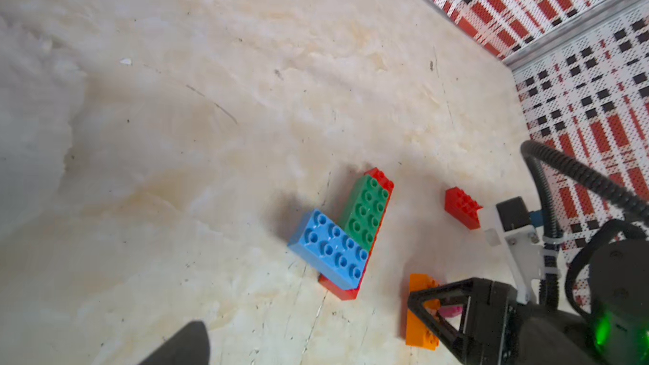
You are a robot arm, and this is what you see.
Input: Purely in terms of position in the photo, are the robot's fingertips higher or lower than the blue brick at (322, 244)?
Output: Lower.
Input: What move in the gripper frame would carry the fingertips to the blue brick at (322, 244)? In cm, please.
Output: Left: 3.2 cm, down: 8.3 cm and forward: 13.3 cm.
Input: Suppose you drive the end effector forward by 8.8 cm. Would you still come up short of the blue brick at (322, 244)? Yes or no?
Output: Yes.
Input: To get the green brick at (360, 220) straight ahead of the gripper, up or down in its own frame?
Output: Down.
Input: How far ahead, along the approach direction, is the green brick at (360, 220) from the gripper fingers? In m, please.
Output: 0.171 m.
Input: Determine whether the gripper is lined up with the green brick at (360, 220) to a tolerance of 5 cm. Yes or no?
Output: No.
